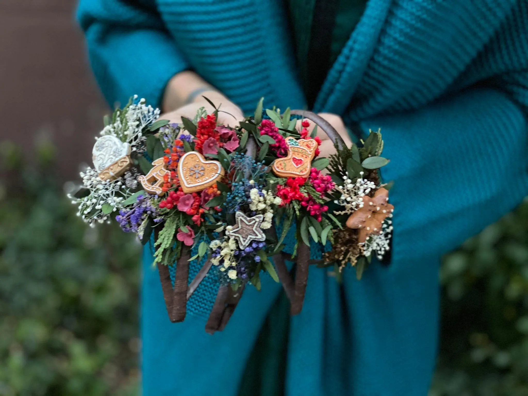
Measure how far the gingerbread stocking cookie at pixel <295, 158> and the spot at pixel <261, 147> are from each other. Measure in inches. 1.2
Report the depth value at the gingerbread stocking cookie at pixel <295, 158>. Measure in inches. 24.5
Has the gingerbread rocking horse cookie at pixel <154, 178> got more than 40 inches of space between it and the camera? No.
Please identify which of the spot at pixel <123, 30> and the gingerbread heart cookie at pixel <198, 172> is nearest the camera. gingerbread heart cookie at pixel <198, 172>
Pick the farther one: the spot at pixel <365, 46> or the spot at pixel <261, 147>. spot at pixel <365, 46>
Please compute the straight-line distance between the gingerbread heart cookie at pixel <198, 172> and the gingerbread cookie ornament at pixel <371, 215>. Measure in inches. 6.2
